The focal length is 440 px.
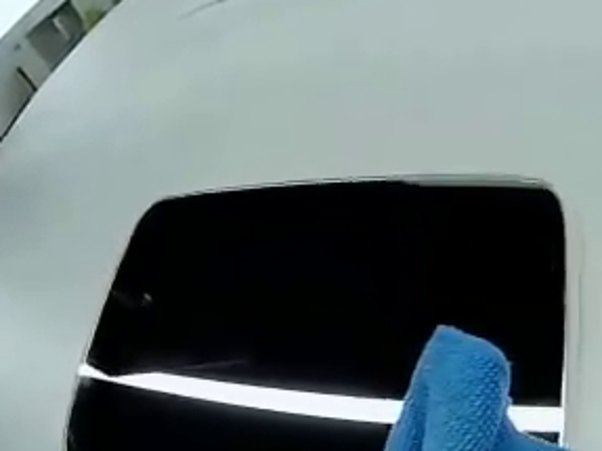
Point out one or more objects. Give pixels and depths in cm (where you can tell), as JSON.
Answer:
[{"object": "cleaning cloth", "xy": [454, 431], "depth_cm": 9.4}, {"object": "dark rectangular mirror", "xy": [324, 357]}]

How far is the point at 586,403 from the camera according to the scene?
11.0cm

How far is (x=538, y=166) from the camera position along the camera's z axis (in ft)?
0.570

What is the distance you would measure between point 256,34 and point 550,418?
379mm

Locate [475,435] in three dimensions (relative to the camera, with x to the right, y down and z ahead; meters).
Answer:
(0.041, 0.051, 0.092)

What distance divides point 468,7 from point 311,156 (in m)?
0.175

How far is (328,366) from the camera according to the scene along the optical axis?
15.4 centimetres

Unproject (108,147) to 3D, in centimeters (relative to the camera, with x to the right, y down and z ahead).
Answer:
(-17.7, -7.5, 37.1)

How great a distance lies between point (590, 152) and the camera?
0.168m

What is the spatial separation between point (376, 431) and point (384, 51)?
0.782 feet

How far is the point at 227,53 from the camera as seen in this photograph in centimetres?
38.0

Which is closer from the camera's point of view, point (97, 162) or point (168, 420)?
point (168, 420)

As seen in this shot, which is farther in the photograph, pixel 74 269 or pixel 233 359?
pixel 74 269

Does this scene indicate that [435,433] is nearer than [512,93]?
Yes

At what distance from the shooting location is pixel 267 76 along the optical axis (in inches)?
12.49

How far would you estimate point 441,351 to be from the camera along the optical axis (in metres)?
0.111

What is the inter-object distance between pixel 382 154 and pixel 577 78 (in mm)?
118

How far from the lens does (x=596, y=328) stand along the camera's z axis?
123 mm
